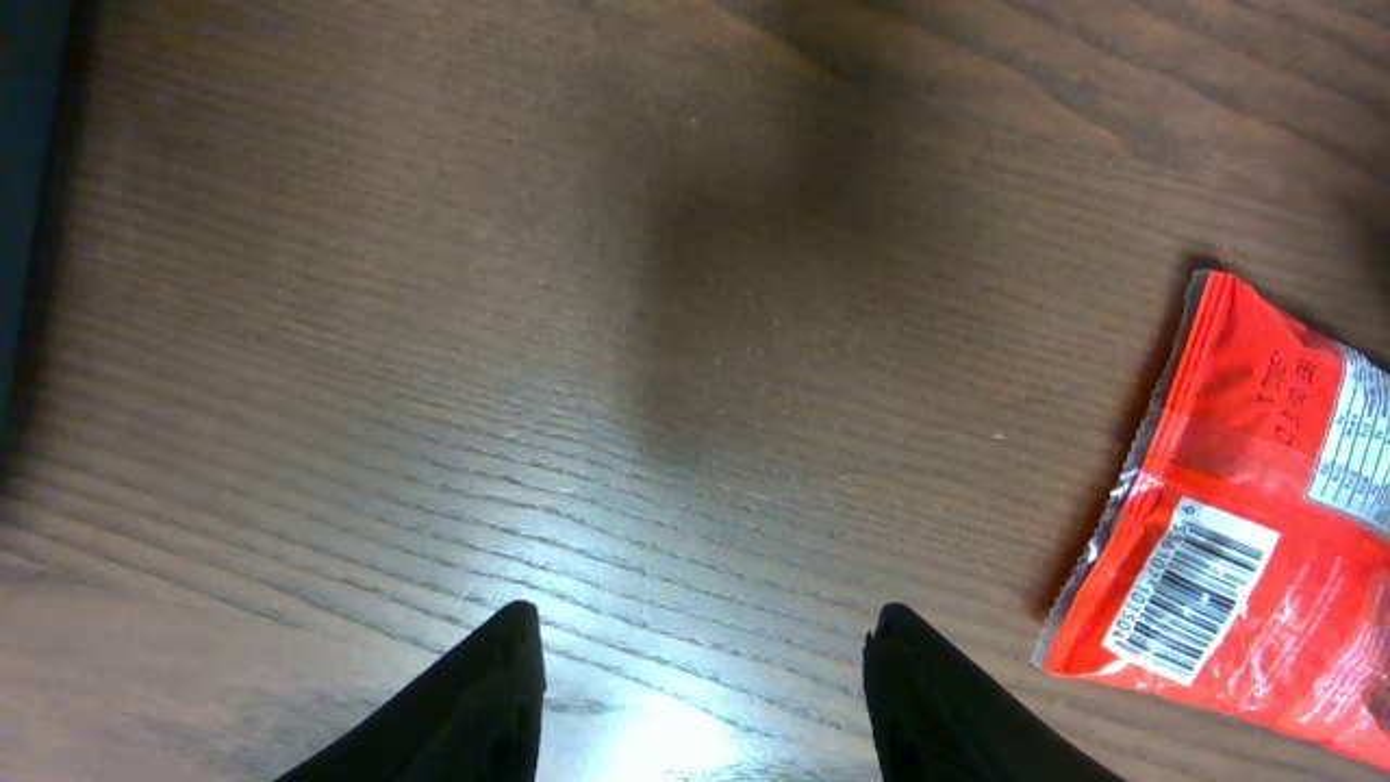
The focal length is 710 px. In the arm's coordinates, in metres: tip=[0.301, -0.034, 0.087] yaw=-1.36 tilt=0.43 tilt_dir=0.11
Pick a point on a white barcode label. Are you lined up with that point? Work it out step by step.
White barcode label: at (1199, 576)
Where the gripper would land: (679, 505)
Error right in the picture ≈ 0.131 m
Error up in the picture ≈ -0.014 m
Picture right, in the arm's axes = (cos(yaw), sin(yaw)) = (cos(-1.36), sin(-1.36)) = (0.209, -0.978)
Picture up, in the arm's axes = (-sin(yaw), cos(yaw)) = (0.978, 0.209)
Move = error right * picture right + error up * picture up = 0.131 * (0.209, -0.978) + (-0.014) * (0.978, 0.209) = (0.014, -0.131) m
Goal = tip + move = (0.301, -0.034) + (0.014, -0.131) = (0.315, -0.165) m
Distance to move = sqrt(0.014^2 + (-0.131)^2) = 0.132 m
Lined up (within 0.02 m)? 0.132 >= 0.02, so no
